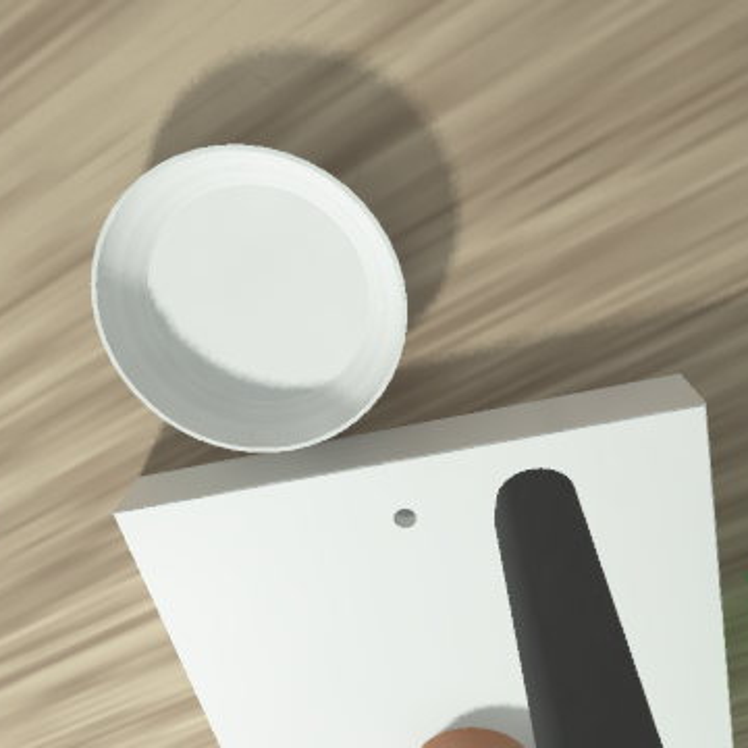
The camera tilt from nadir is 23°.
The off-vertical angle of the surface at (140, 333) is 45°.
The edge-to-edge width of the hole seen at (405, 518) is 0.6 centimetres.
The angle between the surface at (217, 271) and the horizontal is 0°.
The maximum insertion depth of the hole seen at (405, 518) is 0.5 centimetres.
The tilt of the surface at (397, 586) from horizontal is 0°.
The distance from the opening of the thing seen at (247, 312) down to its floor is 1.1 centimetres.
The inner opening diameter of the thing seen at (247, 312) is 7.5 centimetres.
